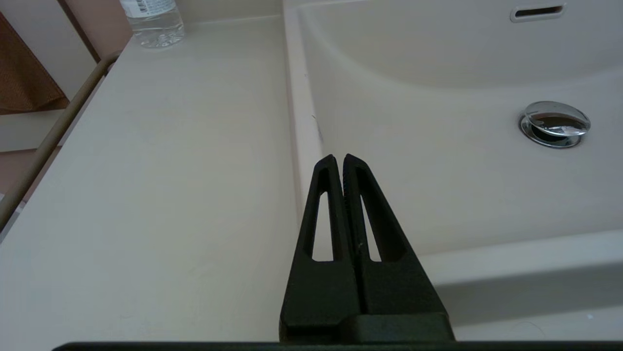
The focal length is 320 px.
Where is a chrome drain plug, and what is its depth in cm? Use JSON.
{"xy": [555, 123], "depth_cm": 35.9}
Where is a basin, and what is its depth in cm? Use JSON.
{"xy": [418, 74], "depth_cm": 41.4}
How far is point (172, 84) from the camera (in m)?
0.42
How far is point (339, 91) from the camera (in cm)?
39.5
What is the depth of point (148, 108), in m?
0.39
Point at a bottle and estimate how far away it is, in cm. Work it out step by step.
Location: (154, 18)
Edge pixels: (130, 23), (182, 23)
Size in the image = 182 − 130 = 52 px
Actual size ≈ 7.1 cm
Distance = focal length × actual size ÷ size in the image = 320 × 7.1 ÷ 52 = 43.7 cm
